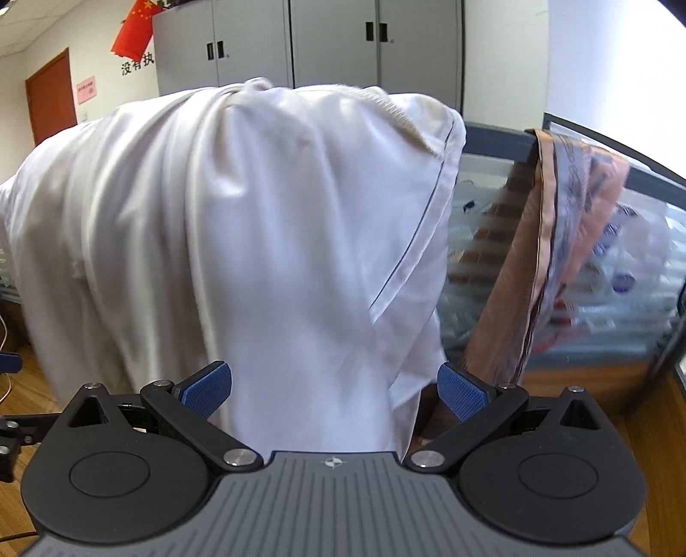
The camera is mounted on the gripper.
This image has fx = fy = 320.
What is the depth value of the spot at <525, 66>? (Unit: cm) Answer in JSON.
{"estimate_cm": 69.5}
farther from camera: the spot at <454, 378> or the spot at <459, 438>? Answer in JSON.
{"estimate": "spot at <454, 378>"}
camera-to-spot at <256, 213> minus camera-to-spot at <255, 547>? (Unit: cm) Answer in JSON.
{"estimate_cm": 11.6}
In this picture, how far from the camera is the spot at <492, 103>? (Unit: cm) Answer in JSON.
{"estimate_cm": 104.9}
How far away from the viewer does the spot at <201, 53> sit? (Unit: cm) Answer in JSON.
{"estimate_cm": 139.2}
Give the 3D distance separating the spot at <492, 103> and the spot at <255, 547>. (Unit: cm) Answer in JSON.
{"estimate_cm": 145.5}
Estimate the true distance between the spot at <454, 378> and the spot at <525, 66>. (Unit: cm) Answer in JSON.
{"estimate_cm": 109.9}
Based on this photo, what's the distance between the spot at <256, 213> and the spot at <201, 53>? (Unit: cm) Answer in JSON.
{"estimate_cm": 201.8}
